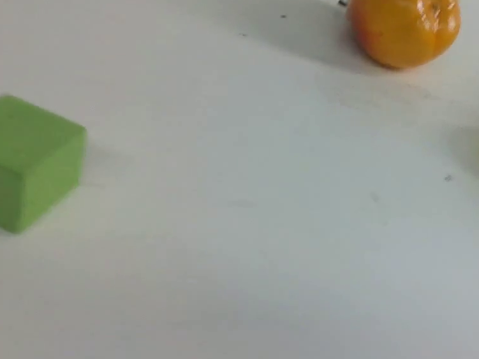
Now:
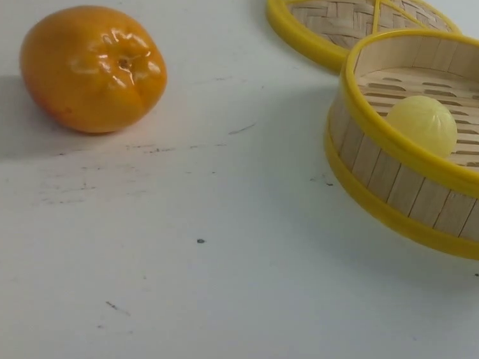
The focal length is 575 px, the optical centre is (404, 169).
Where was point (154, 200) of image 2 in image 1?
[419, 131]
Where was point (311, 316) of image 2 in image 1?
out of view
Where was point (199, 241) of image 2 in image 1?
[446, 178]
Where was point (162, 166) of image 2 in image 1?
[428, 108]
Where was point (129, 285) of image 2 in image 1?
[393, 187]
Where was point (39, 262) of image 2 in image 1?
[331, 142]
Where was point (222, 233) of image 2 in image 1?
[468, 177]
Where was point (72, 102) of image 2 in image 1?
[385, 29]
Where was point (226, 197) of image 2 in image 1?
[475, 151]
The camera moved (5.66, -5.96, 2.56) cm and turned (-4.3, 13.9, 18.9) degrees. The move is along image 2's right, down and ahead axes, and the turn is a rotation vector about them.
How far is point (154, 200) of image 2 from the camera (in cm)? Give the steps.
In image 1: (419, 131)
Lens distortion: small
Corrected for the turn = (419, 131) rotated by (4.3, -13.9, -18.9) degrees = (259, 107)
Disparity in x = 259 - 154 = 105 px
Pixels from centre = 259 - 404 = -145 px
Depth = (focal length × move right - pixels from centre × move ahead) / disparity = (575 × 5.66 - (-145) × 2.56) / 105 = (3254.5 - (-371.2)) / 105 = 3625.7 / 105 = 34.5 cm
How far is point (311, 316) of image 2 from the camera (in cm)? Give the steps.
In image 1: out of view, so can't triangulate
Depth by eye ≈ 32.0 cm
